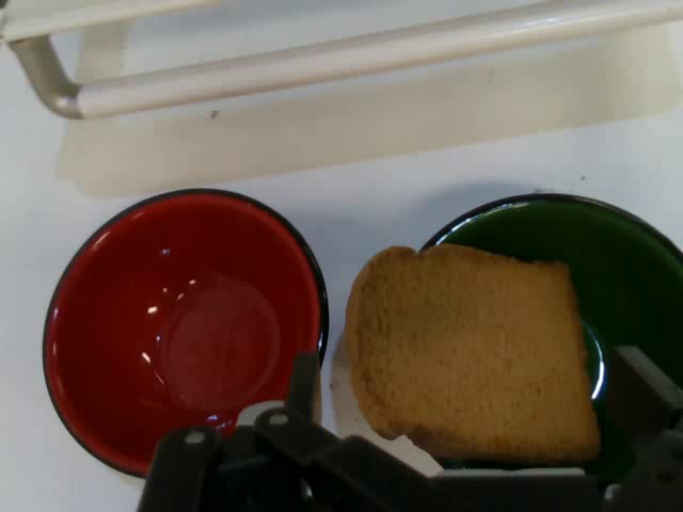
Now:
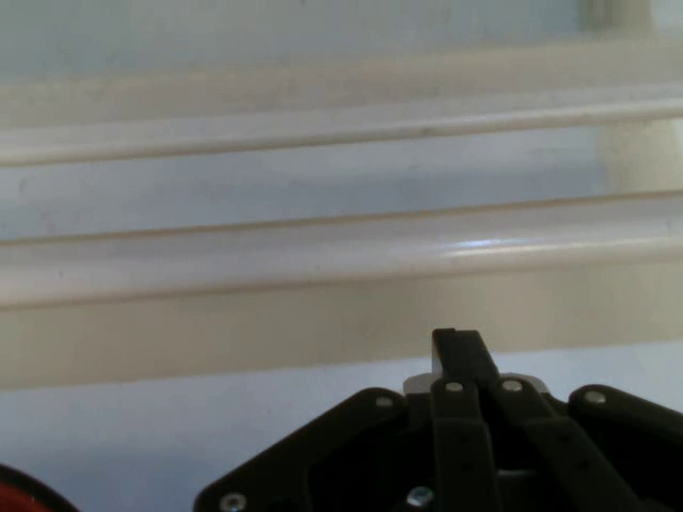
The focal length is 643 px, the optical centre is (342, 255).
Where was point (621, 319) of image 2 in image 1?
[613, 107]
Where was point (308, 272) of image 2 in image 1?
[398, 57]
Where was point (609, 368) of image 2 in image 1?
[603, 138]
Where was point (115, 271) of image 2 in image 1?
[291, 65]
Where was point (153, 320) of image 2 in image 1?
[295, 138]
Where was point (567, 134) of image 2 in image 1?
out of view
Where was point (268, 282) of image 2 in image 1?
[375, 65]
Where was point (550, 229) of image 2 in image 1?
[538, 16]
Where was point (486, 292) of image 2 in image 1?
[517, 99]
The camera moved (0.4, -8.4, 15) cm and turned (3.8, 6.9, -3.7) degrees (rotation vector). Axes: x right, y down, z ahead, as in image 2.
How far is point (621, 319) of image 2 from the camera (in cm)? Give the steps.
Same point in image 1: (613, 107)
Lens distortion: small
Corrected for the turn = (613, 107) rotated by (-3.8, -6.9, 3.7) degrees = (530, 171)
Disparity in y = 171 - 319 = -148 px
Pixels from centre = 171 - 255 = -84 px
Depth = (focal length * move down - pixels from centre * move ahead) / disparity = (643 * (-8.4) - (-84) * 15) / (-148) = (-5401.2 - (-1260)) / (-148) = -4141.2 / (-148) = 28.0 cm
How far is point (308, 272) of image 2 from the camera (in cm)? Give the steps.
Same point in image 1: (398, 57)
Lens distortion: small
Corrected for the turn = (398, 57) rotated by (-3.8, -6.9, 3.7) degrees = (331, 105)
Disparity in y = 105 - 272 = -167 px
Pixels from centre = 105 - 255 = -150 px
Depth = (focal length * move down - pixels from centre * move ahead) / disparity = (643 * (-8.4) - (-150) * 15) / (-167) = (-5401.2 - (-2250)) / (-167) = -3151.2 / (-167) = 18.9 cm
